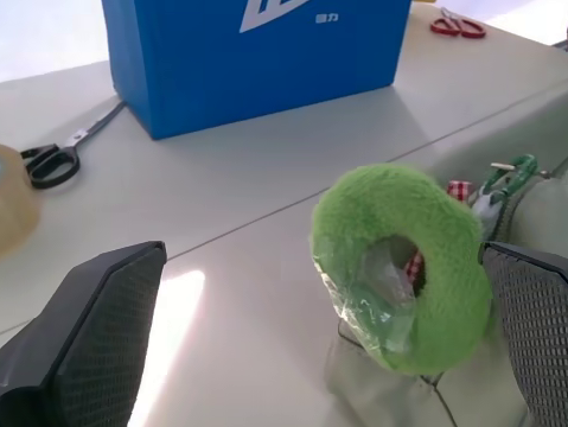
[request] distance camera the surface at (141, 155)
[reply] 44.4cm, roughly.
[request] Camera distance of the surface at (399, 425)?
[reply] Depth: 20.4cm.
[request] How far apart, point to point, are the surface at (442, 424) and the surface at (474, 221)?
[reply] Close to 9.4cm.
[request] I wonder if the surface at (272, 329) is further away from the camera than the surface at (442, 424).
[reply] yes
